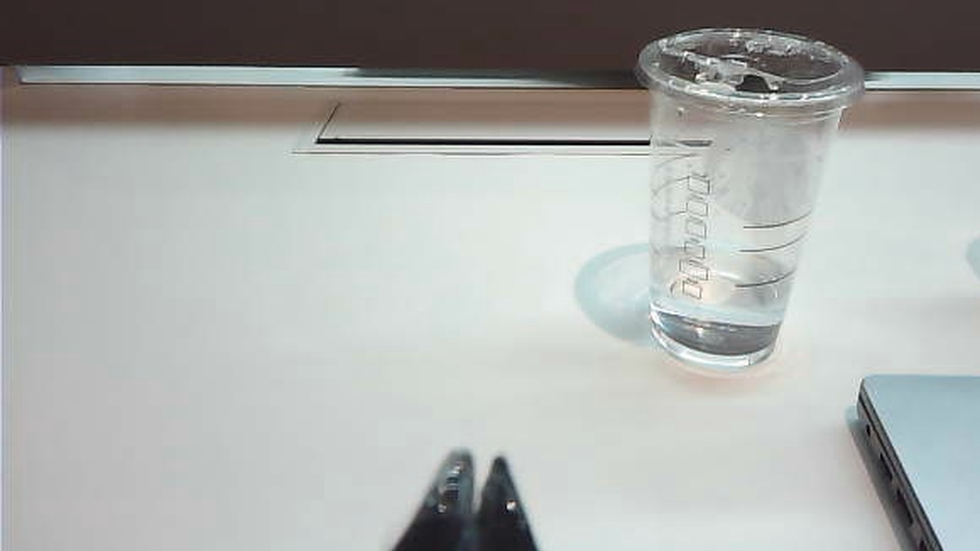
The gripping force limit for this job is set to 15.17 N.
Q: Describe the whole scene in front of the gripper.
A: A pale tabletop fills most of the view, with a clear lidded cup holding a little clear liquid standing on the right side. The corner of a flat silver device with ports along its edge shows at the lower right, and a dark surface runs along the back. The two dark tips of the gripper point in from the bottom.
Q: How far is it from the fingertips to the coffee cup seen at (744, 200)? No need to be exact.
A: The coffee cup seen at (744, 200) is 25 cm away.
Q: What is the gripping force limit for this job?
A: The gripping force limit is 15.17 N.
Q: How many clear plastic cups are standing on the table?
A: There is one clear plastic cup on the table.
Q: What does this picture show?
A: It shows a clear lidded plastic cup on a pale table, with part of a silver device at the right and dark gripper tips at the bottom.
